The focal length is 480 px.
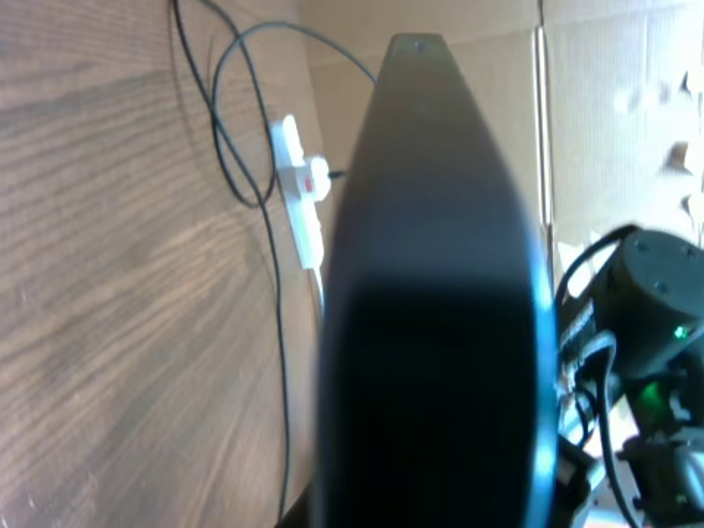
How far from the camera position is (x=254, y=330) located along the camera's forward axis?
0.479 metres

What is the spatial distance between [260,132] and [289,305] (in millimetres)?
212

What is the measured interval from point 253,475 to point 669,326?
0.357 meters

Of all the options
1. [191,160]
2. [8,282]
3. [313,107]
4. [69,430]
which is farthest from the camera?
[313,107]

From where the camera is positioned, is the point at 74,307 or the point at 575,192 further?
the point at 575,192

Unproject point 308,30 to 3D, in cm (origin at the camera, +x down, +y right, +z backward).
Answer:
(-44.0, -8.0, -90.2)

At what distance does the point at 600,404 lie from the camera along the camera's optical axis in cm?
25.6

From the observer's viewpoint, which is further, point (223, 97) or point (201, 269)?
point (223, 97)

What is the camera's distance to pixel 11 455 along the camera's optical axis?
0.668 feet

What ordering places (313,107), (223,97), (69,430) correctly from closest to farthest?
(69,430), (223,97), (313,107)

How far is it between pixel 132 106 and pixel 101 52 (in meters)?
0.036

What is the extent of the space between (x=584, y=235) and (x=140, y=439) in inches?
36.83

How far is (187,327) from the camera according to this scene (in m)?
0.354

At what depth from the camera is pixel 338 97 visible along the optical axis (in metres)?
0.943

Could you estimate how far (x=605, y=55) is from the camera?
858 millimetres

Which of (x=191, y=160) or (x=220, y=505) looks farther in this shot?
(x=191, y=160)

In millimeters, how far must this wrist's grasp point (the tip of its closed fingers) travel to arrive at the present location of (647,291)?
183

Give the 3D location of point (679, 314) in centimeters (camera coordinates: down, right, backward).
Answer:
(2.4, 15.4, -21.3)

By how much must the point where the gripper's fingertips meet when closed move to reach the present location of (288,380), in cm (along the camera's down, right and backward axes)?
(10.1, -7.8, -46.3)

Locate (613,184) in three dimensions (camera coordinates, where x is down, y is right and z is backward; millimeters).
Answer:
(-162, 531, -932)

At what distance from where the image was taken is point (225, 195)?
0.454 meters

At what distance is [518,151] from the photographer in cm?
93.0

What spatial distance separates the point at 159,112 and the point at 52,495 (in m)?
0.253

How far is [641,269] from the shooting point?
226 mm

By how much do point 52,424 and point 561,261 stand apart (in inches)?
38.32

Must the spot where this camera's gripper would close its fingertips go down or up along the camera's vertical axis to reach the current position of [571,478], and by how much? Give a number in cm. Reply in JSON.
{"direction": "down", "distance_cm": 6.7}

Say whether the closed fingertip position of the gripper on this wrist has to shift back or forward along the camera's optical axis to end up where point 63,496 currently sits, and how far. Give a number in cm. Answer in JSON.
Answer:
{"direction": "forward", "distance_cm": 13.1}
